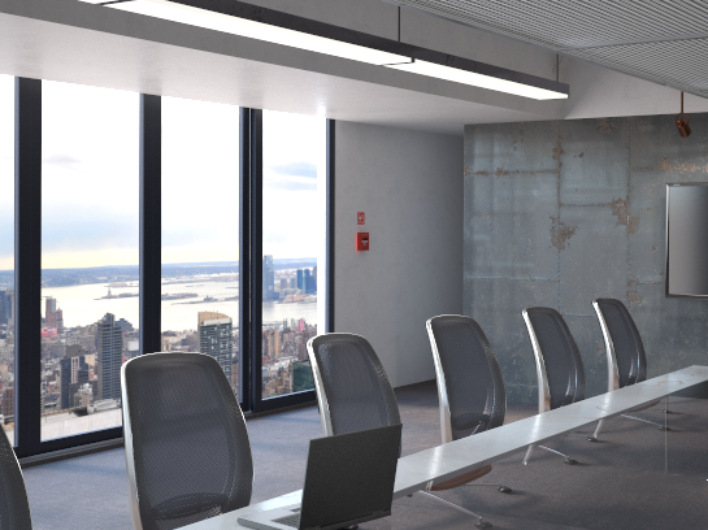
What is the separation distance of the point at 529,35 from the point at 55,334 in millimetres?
4737

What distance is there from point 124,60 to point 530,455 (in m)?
3.55

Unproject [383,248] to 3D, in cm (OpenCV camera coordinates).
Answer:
(29, -16, 1118)

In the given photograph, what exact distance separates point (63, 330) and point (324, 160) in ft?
10.7

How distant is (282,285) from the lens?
992 cm

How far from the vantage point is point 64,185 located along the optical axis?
7.96 metres

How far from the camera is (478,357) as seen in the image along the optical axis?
18.2 ft

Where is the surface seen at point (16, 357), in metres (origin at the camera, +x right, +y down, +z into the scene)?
(-2.23, 0.61, 7.67)

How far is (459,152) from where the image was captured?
12373mm

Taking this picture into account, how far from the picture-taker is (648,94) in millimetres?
9674

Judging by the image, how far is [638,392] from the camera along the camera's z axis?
5.88 metres

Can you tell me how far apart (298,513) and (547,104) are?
7065mm

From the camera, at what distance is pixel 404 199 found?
1147 cm

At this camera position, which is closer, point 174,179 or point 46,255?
point 46,255

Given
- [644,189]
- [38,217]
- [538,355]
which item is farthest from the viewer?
[644,189]

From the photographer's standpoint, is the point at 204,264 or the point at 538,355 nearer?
the point at 538,355

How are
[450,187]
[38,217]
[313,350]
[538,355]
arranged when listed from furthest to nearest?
[450,187]
[38,217]
[538,355]
[313,350]

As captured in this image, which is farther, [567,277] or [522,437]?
[567,277]

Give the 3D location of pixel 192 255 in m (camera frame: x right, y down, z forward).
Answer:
(-1.26, -0.08, 9.06)

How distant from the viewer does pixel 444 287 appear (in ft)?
40.0

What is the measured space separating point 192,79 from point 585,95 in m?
3.99

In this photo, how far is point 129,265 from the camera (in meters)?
8.50

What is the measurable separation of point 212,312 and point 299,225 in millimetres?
1286
